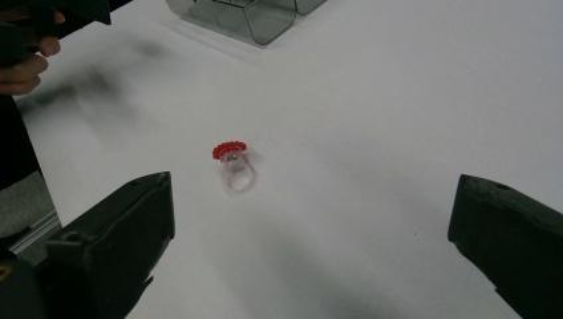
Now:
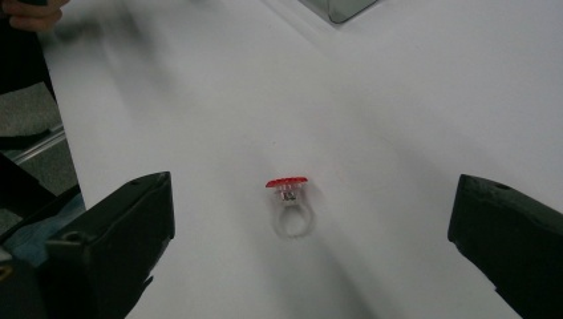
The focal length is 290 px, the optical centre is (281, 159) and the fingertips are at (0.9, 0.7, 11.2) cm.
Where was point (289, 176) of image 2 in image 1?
[229, 141]
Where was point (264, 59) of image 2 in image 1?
[209, 80]
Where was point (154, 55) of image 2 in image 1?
[121, 97]
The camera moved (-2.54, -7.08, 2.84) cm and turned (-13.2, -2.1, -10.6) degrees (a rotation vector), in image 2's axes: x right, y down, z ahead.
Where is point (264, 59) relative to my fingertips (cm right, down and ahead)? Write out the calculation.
In image 1: (209, 80)
Lens distortion: small
With the camera's turn undone = (209, 80) rotated by (13.2, 2.1, 10.6) degrees = (237, -9)
Shift in y = -9 - 59 = -68 px
Pixels from centre = -9 - 159 = -168 px
Depth = (focal length * move down - pixels from centre * move ahead) / shift = (290 * (-7.08) - (-168) * 2.84) / (-68) = (-2053.2 - (-477.12)) / (-68) = -1576.08 / (-68) = 23.2 cm
Right of the camera = (x - centre x) * depth / focal length = (264 - 281) * 23.2 / 290 = -1.4 cm
Down from the camera = (y - centre y) * depth / focal length = (59 - 159) * 23.2 / 290 = -8.0 cm
From the fingertips = (right, down, depth) - fingertips = (-1.4, -8.0, 23.2) - (0.9, 0.7, 11.2) = (-2.3, -8.7, 12.0) cm
Would closing now pinch that exact spot? no
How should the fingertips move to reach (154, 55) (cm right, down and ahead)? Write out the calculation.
In image 1: (121, 97)
Lens distortion: small
With the camera's turn undone = (121, 97) rotated by (13.2, 2.1, 10.6) degrees = (142, -6)
Shift in y = -6 - 55 = -61 px
Pixels from centre = -6 - 159 = -165 px
Depth = (focal length * move down - pixels from centre * move ahead) / shift = (290 * (-7.08) - (-165) * 2.84) / (-61) = (-2053.2 - (-468.6)) / (-61) = -1584.6 / (-61) = 26.0 cm
Right of the camera = (x - centre x) * depth / focal length = (154 - 281) * 26.0 / 290 = -11.4 cm
Down from the camera = (y - centre y) * depth / focal length = (55 - 159) * 26.0 / 290 = -9.3 cm
From the fingertips = (right, down, depth) - fingertips = (-11.4, -9.3, 26.0) - (0.9, 0.7, 11.2) = (-12.3, -10.0, 14.8) cm
Would closing now pinch that exact spot? no
